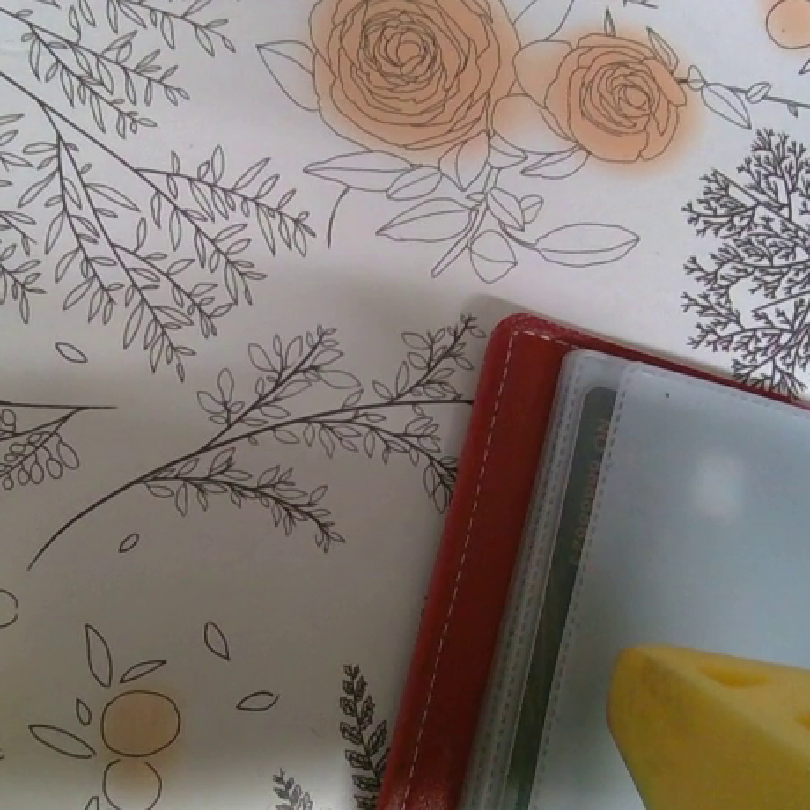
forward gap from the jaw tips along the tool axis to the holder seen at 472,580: 1 in
